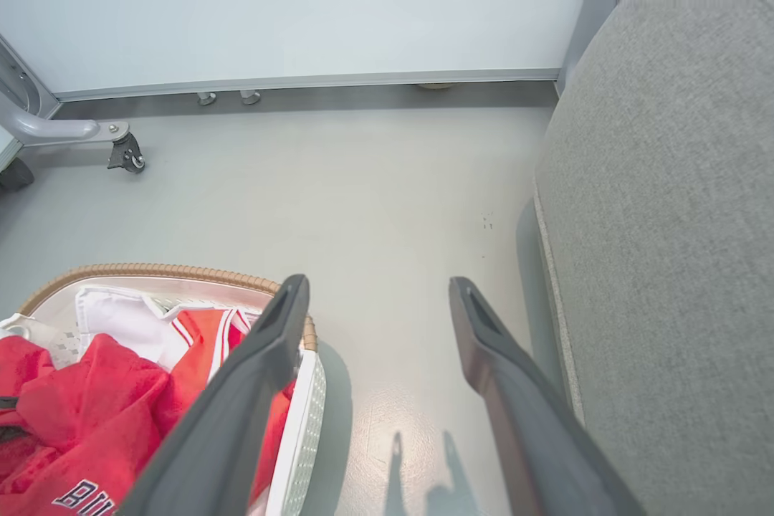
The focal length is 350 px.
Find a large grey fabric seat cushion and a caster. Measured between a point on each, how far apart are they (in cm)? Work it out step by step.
Large grey fabric seat cushion: at (679, 199), depth ≈ 17.0 cm
Caster: at (127, 160), depth ≈ 59.7 cm
Gap across the image ≈ 57.9 cm
Depth gap = 59.7 − 17.0 = 42.7 cm
Straight-line distance = √(gap across the image² + depth gap²) = √(57.9² + 42.7²) = 71.9 cm
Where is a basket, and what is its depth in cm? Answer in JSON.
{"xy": [175, 284], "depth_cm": 33.6}
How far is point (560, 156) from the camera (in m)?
0.304
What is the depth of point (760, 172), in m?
0.138
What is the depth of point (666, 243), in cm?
17.5
